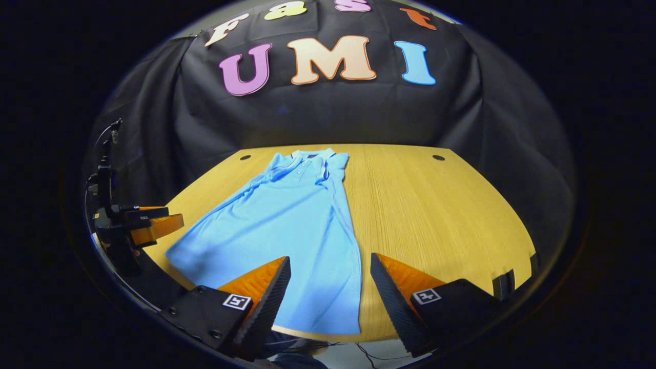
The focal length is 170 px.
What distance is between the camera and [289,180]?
0.47 metres

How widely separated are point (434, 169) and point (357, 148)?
326 millimetres

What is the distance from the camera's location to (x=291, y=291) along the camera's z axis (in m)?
0.19

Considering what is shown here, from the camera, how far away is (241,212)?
35.4cm

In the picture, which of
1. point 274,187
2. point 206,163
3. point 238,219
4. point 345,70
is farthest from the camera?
point 206,163

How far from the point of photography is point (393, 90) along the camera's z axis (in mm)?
535

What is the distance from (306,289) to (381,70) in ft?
2.70

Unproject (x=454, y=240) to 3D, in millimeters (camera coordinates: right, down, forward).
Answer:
(238, 110, 226)

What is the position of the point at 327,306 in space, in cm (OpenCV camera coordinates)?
(-0.2, 18.4, 16.9)

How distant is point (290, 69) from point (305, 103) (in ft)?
0.64

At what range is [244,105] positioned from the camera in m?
0.61

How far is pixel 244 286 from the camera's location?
80 millimetres

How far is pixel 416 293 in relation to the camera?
6.5 cm

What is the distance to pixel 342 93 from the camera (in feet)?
1.87

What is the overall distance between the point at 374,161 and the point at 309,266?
432 mm

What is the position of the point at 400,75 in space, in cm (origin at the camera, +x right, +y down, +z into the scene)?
(30.6, -55.0, 48.5)

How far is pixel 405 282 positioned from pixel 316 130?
71.9 cm

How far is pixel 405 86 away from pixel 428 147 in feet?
1.09

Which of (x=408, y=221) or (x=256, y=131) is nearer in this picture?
(x=408, y=221)

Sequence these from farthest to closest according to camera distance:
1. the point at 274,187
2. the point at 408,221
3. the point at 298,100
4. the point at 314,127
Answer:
the point at 314,127 > the point at 298,100 > the point at 274,187 > the point at 408,221

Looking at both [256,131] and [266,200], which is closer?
[266,200]

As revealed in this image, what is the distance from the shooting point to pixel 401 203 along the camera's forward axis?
1.108 feet
